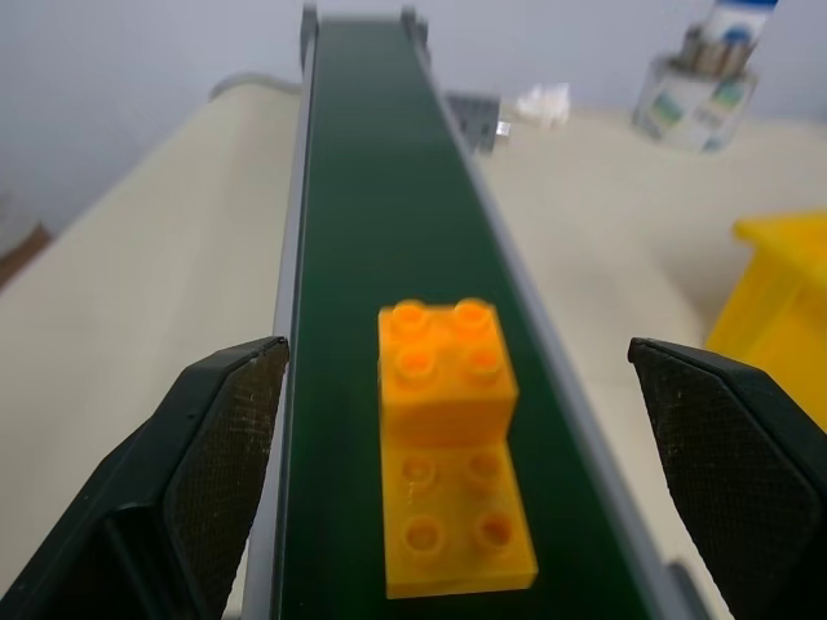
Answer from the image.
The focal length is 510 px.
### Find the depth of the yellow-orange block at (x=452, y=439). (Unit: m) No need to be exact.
0.12 m

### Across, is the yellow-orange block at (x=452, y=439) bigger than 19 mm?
yes

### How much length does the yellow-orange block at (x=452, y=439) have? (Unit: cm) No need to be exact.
6 cm

